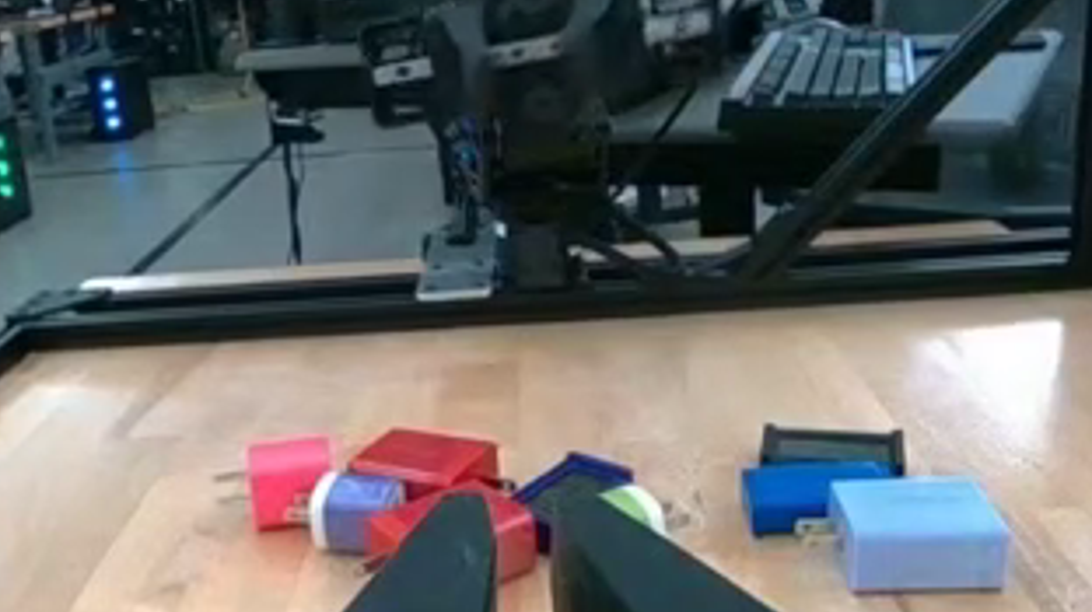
Suppose the pale blue block near <925, 533> gets nudged to the right in the picture; would it end up more centred?
Answer:
No
If tape were laid horizontally from the left edge of the picture, which would it reach using less tape, the red plug block near <425, 459> or the pale blue block near <925, 533>?
Answer:
The red plug block
